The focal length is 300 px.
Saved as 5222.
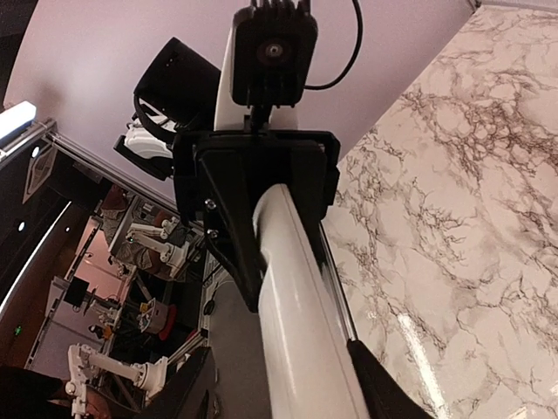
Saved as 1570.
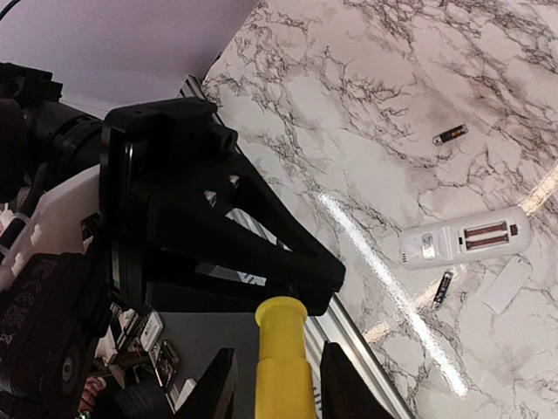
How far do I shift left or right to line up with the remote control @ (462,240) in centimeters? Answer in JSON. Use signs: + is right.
{"right_cm": 18.5}
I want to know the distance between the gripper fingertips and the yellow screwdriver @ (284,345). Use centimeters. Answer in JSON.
{"answer_cm": 1.2}
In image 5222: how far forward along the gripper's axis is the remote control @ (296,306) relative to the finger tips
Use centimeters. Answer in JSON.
{"answer_cm": 0.6}
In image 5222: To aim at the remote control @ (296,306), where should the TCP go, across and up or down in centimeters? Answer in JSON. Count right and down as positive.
{"right_cm": 0.5, "down_cm": -2.0}
